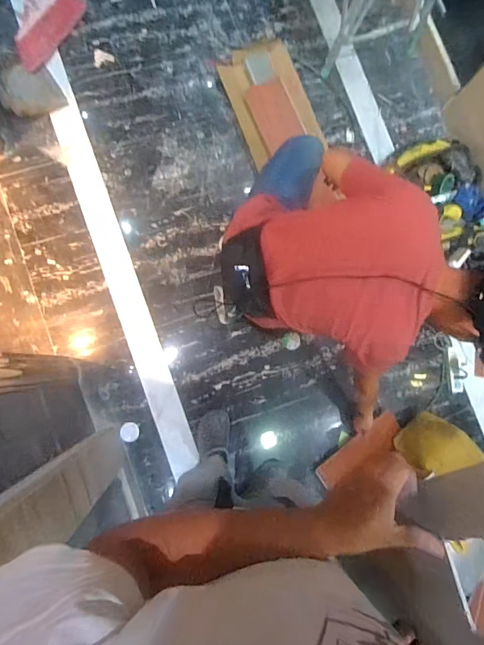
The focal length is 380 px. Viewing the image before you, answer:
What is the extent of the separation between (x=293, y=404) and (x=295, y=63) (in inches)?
55.95

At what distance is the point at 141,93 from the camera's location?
153.3 cm

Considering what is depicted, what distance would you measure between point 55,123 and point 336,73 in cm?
117.1

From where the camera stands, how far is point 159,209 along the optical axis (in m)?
1.524

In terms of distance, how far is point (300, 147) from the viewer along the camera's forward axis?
122.2cm

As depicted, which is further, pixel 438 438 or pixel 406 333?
pixel 438 438

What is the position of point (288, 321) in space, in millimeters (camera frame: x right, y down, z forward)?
(130, -2, 1039)

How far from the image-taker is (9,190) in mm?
1439

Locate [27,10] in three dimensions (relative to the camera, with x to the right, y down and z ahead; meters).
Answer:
(-0.771, -1.119, 1.351)

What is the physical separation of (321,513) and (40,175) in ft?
5.116

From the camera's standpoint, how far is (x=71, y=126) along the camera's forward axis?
1481mm

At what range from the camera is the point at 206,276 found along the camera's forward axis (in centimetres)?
152.2

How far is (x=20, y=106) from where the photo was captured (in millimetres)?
1450

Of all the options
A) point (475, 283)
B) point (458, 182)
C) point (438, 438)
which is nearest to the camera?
point (475, 283)

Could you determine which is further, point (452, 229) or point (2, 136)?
point (452, 229)

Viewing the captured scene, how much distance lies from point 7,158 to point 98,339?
77.6 centimetres

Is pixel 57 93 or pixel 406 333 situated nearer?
pixel 406 333

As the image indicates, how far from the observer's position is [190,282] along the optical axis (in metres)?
1.512

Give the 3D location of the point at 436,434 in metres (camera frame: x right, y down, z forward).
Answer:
(0.704, 0.404, 1.361)

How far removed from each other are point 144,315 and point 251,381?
1.625ft

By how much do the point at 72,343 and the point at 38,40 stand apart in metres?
1.146

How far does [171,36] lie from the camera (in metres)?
1.550

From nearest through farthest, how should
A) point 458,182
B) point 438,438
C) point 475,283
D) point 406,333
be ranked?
point 475,283
point 406,333
point 438,438
point 458,182
